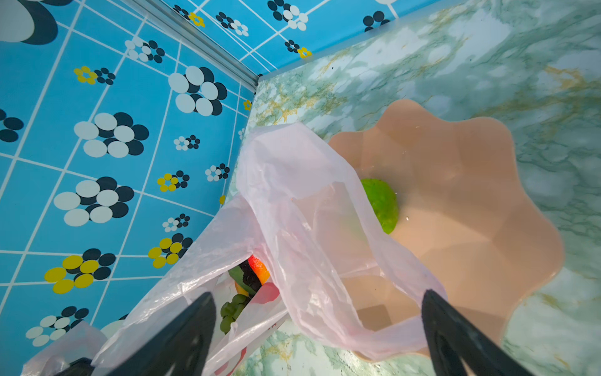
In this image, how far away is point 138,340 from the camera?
19.5cm

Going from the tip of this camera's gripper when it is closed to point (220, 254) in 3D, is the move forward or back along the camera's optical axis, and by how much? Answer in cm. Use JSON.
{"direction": "forward", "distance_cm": 10.6}

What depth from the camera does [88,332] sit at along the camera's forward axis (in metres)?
0.218

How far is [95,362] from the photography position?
0.200m

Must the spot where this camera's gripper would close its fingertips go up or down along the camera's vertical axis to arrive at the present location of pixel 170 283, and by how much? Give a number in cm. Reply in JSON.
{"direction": "down", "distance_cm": 3.6}

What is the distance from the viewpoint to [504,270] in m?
0.168

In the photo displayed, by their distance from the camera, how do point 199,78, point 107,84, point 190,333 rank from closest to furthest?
point 190,333 → point 107,84 → point 199,78

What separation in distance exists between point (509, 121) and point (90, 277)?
0.799 m

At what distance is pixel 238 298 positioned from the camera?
12.98 inches

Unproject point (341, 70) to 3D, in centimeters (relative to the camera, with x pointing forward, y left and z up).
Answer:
(41.5, -4.9, 20.7)

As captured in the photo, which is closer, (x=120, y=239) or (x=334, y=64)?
(x=334, y=64)

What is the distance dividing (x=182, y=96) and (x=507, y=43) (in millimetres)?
673

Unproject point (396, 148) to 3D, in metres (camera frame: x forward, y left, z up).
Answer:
(0.271, -0.102, 0.041)

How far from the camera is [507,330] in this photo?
0.630 ft

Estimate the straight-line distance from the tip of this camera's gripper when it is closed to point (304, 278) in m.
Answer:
0.034

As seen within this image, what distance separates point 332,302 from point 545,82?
0.296 metres

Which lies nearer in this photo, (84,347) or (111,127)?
(84,347)

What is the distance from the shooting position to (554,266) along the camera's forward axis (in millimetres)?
139

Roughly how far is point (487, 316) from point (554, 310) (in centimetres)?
6.8

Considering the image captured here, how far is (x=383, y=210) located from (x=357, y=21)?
375mm

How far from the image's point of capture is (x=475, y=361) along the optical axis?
6.1 cm

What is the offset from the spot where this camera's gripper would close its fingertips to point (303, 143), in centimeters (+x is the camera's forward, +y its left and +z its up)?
(8.2, 1.0, 8.2)

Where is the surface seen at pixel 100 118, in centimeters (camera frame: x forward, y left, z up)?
(45.8, 47.6, 13.1)

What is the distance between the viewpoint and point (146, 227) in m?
0.535

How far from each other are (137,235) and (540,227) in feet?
2.365

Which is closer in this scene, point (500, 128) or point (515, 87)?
point (500, 128)

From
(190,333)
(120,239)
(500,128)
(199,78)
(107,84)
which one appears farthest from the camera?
(199,78)
